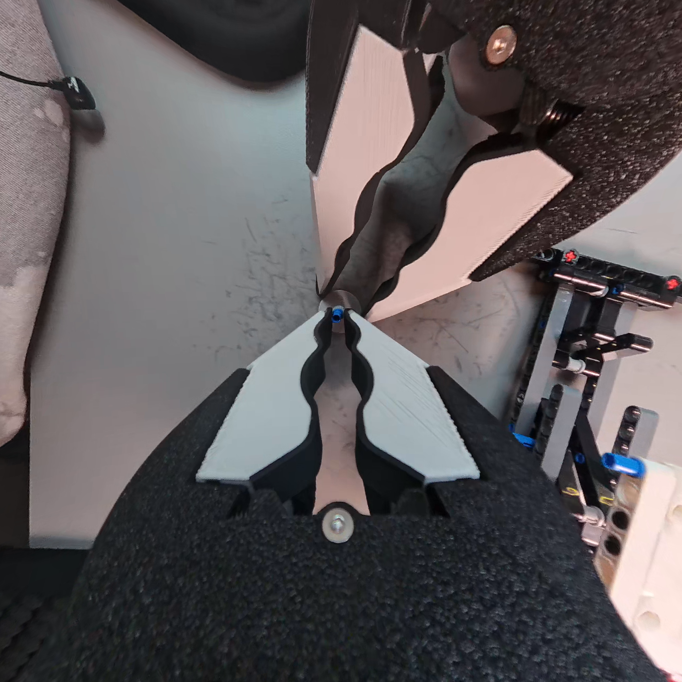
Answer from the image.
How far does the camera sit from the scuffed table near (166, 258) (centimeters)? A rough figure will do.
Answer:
17 cm.
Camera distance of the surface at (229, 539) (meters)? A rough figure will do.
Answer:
0.05 m.
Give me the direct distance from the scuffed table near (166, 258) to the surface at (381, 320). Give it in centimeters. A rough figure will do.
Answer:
13 cm.
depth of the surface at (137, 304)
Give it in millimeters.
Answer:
171 mm.
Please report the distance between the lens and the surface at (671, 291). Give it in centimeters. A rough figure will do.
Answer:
13 cm.
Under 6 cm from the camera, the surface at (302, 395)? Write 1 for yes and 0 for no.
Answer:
0
